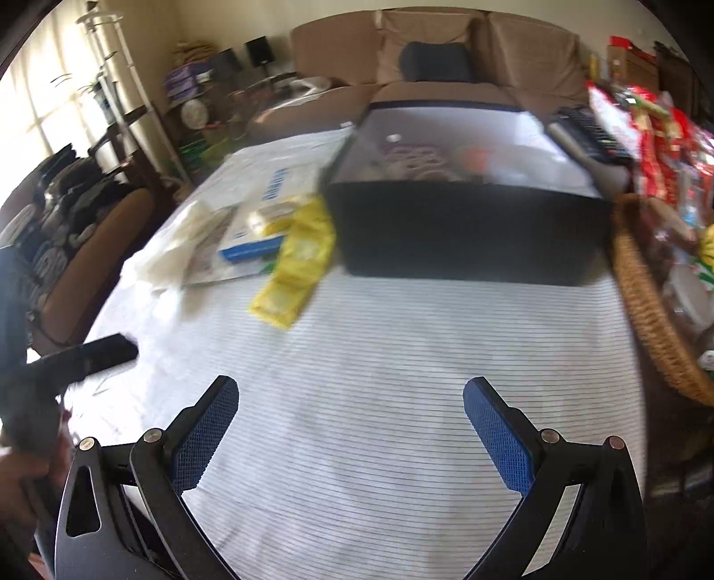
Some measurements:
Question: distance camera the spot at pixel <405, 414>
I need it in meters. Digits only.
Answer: 0.206

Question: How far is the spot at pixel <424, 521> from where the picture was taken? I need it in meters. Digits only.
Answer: 0.147

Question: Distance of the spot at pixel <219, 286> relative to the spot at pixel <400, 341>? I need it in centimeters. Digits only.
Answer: 25.0

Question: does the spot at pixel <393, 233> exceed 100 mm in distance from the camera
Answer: Yes

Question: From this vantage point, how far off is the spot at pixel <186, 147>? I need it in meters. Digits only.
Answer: 1.401

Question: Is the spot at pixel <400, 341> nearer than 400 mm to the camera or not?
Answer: Yes

